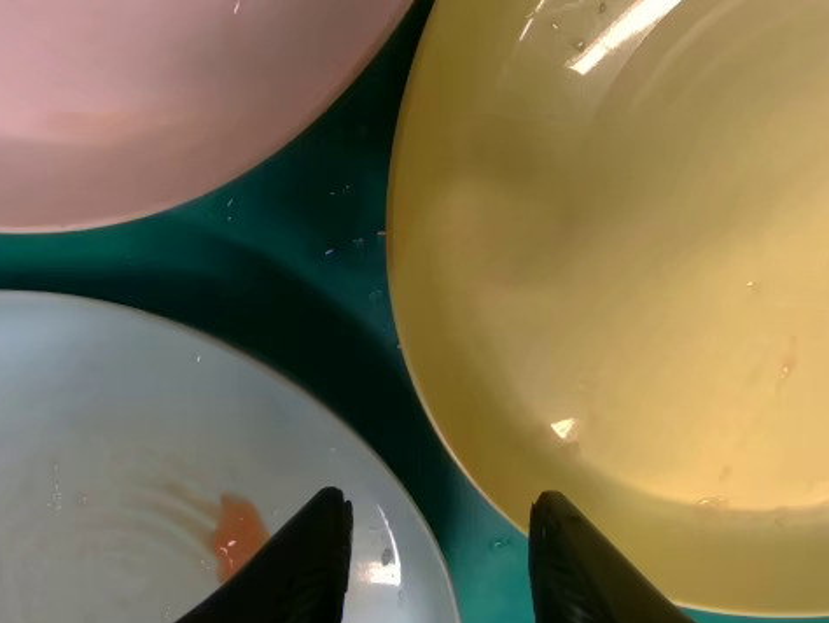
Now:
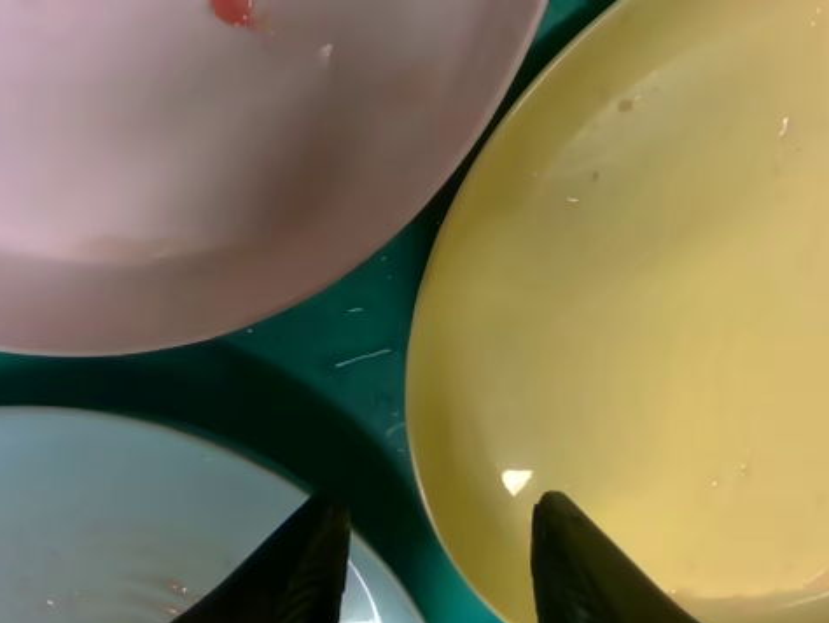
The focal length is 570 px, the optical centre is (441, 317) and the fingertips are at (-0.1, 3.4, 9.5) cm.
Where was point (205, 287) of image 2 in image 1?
[171, 159]
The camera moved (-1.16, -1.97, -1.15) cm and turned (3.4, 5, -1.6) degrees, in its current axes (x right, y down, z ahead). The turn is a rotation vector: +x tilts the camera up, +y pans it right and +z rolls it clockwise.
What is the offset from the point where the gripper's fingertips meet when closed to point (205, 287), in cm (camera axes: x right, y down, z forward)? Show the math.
Same point in image 1: (171, 159)
Lens distortion: small
With the camera's turn undone = (171, 159) rotated by (-3.4, -5, 1.6) degrees = (116, 180)
Shift in y = 180 - 287 = -107 px
Pixels from centre = 180 - 317 = -137 px
Depth = (focal length * move down - pixels from centre * move ahead) / shift = (570 * (-1.97) - (-137) * (-1.15)) / (-107) = (-1122.9 - 157.55) / (-107) = -1280.45 / (-107) = 12.0 cm
Right of the camera = (x - centre x) * depth / focal length = (205 - 441) * 12.0 / 570 = -5.0 cm
Down from the camera = (y - centre y) * depth / focal length = (287 - 317) * 12.0 / 570 = -0.6 cm
Offset = (right, down, depth) - fingertips = (-5.0, -0.6, 12.0) - (-0.1, 3.4, 9.5) = (-4.9, -4.0, 2.5) cm
Between the fingers? no
